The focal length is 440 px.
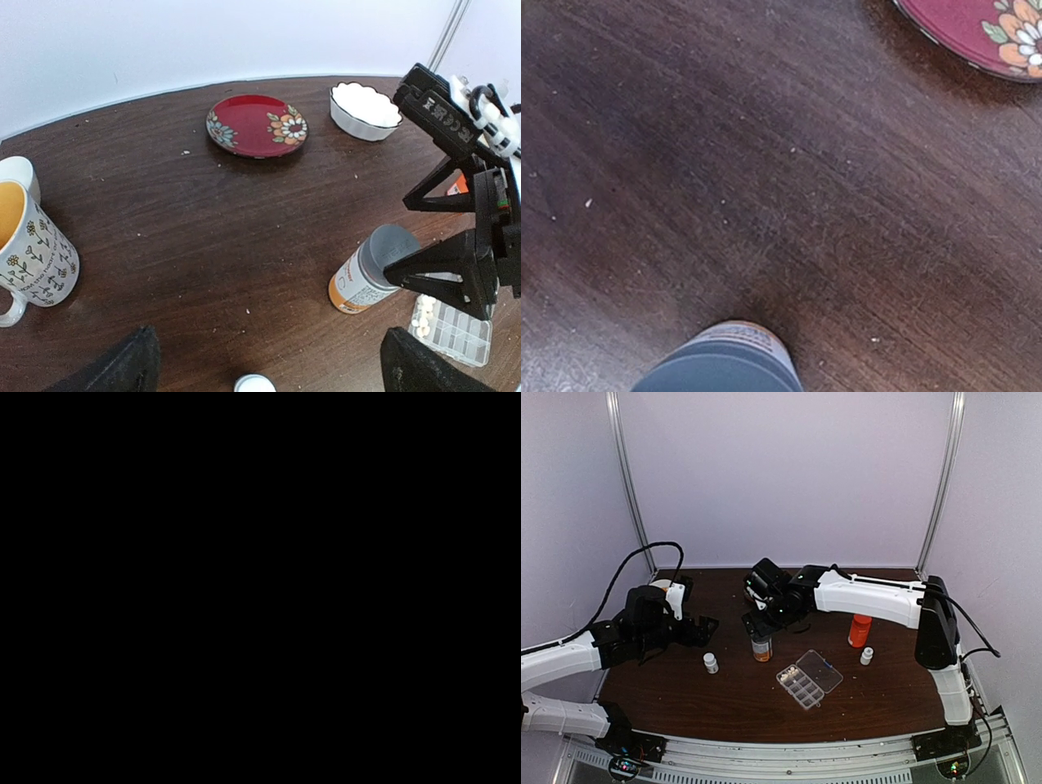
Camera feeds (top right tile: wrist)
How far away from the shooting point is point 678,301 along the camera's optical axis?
205 mm

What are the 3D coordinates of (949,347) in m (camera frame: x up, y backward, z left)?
(-0.076, -0.206, -0.087)

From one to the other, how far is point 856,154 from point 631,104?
12.2 centimetres

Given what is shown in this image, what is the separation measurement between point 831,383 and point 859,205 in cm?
8.9

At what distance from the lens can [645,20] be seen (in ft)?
0.78

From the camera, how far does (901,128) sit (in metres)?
0.23

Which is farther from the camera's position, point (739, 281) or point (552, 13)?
point (552, 13)

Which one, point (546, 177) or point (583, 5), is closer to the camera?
point (546, 177)

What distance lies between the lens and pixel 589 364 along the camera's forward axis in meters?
0.20

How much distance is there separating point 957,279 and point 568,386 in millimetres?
208

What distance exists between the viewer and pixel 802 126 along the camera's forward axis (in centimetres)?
22.6

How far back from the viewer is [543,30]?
0.23 metres

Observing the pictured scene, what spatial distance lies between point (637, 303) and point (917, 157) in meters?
0.16

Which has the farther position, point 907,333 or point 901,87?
point 901,87

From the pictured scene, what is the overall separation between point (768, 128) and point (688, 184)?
50 mm

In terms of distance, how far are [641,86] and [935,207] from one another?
6.68 inches

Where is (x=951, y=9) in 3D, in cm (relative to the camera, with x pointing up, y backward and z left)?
(11.3, -23.9, -10.5)

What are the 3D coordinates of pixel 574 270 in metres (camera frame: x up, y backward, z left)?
(-0.038, -0.206, 0.105)

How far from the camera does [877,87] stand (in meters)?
0.23

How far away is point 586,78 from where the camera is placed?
227 millimetres

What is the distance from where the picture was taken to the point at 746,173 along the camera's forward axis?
22.0 centimetres
